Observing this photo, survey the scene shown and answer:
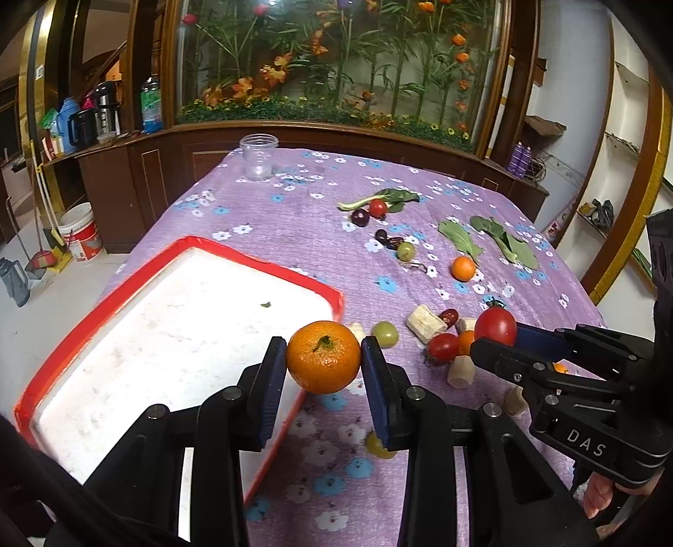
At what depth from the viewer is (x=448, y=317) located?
0.849 ft

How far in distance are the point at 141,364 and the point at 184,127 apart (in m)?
1.34

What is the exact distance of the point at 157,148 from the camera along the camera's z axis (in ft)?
3.35

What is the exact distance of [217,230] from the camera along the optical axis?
345 mm

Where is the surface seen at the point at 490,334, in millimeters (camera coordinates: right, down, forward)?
(92, 36, 132)

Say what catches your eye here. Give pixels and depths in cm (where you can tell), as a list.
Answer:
- tomato (496, 325): 13.2 cm
- clear jar (258, 156)
- red tray (268, 267): 26.4 cm
- orange mandarin (324, 357): 10.4 cm
- green grape (386, 334): 23.4 cm

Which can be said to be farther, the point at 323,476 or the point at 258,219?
the point at 258,219

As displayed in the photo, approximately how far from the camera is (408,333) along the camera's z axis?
26.0 cm

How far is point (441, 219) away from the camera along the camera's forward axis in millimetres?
479

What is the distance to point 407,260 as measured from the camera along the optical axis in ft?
1.13

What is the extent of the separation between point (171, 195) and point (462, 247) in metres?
1.51

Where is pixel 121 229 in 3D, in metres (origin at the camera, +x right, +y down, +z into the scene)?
(-1.301, -0.278, 1.171)

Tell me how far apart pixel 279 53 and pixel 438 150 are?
98.8 centimetres

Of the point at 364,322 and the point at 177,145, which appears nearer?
the point at 364,322

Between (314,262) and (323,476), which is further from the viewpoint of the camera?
(314,262)

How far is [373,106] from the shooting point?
1178mm

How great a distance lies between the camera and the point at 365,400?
19.8 cm

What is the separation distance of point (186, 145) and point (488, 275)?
1.43 metres
